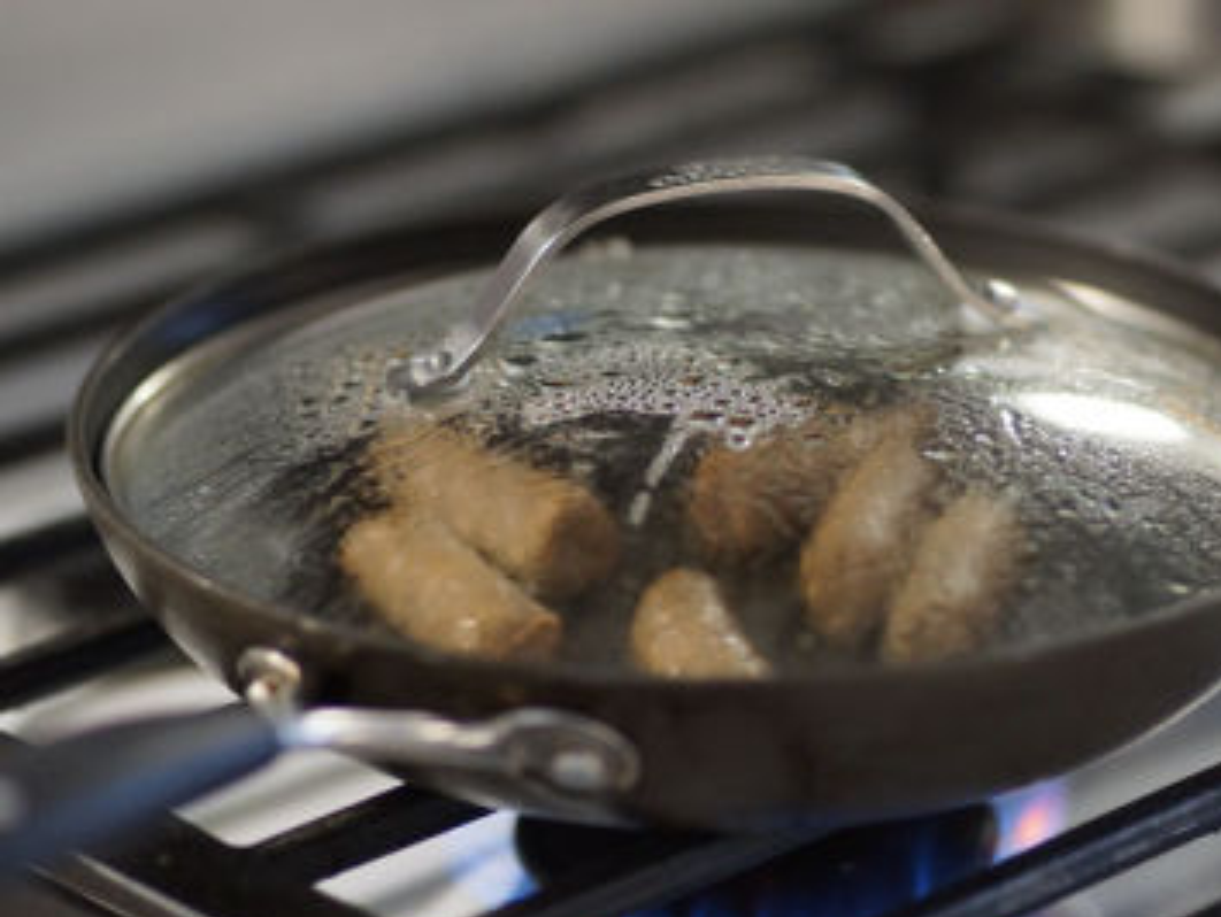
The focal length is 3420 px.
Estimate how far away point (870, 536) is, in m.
0.624
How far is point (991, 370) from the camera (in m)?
0.693
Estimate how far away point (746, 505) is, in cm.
63.0
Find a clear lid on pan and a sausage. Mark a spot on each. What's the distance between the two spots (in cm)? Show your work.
Clear lid on pan: pixel (726, 453), depth ~ 64.4 cm
Sausage: pixel (501, 508), depth ~ 63.1 cm
Gap in the image plane ~ 4.3 cm
Depth gap = 64.4 - 63.1 = 1.3 cm
Straight-line distance = sqrt(gap in the image plane**2 + depth gap**2) = sqrt(4.3**2 + 1.3**2) = 4.5 cm
